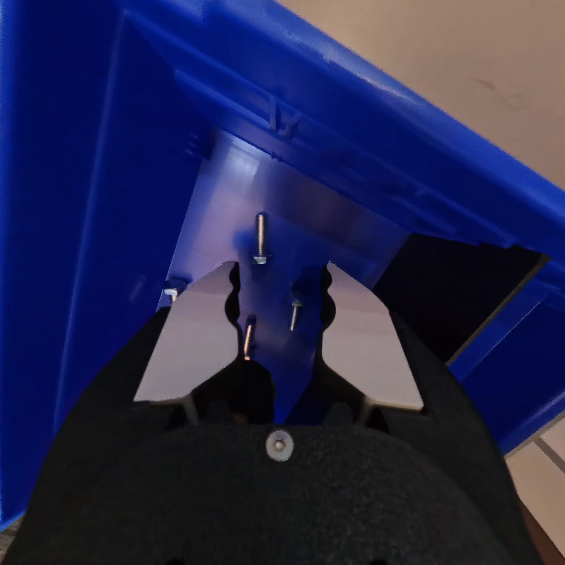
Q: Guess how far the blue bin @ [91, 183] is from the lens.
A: 0.073 meters.
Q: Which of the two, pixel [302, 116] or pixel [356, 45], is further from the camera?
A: Pixel [356, 45].
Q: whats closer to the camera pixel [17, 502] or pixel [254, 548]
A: Pixel [254, 548].
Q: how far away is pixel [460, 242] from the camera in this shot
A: 0.108 meters.
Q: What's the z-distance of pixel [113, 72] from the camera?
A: 0.064 meters.
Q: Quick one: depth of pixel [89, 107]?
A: 0.062 meters.
